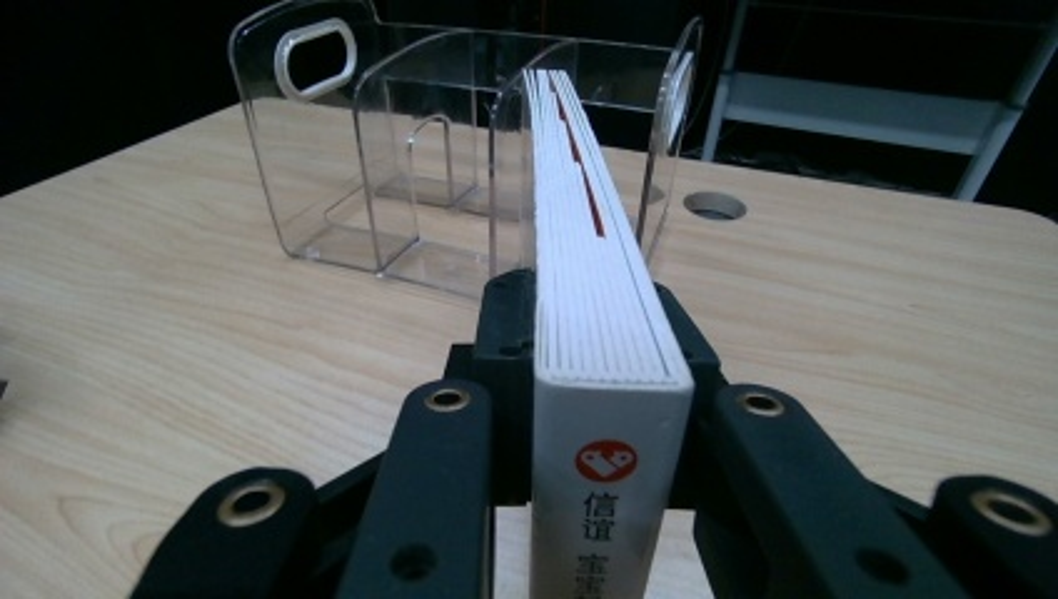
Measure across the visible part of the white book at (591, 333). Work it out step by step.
Actual size ~ 1.9 cm
Edges: (536, 334), (673, 333)
Size in pixels = sqrt((673 - 536)**2 + (334 - 333)**2) = 137 px
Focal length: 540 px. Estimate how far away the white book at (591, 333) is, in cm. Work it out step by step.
Distance from the camera = focal length * actual size / size in pixels = 540 * 1.9 / 137 = 7.5 cm
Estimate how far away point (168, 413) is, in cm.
26.5
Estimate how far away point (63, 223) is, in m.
0.413
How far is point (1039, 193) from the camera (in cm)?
168.4
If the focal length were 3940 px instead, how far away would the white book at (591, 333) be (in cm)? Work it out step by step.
Distance from the camera = focal length * actual size / size in pixels = 3940 * 1.9 / 137 = 54.6 cm
